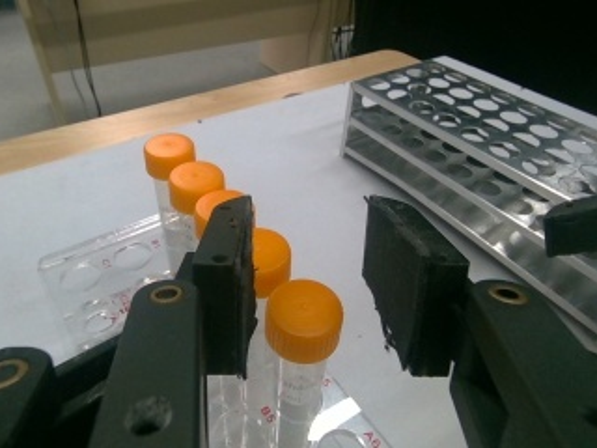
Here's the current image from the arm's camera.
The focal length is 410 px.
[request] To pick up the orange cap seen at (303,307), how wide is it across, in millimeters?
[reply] 20 mm
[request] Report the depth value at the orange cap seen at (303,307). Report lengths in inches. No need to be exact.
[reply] 4 in
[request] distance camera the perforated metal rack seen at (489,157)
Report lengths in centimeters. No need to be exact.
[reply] 26 cm
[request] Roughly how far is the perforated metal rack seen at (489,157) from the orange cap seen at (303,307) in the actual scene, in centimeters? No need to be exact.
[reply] 21 cm
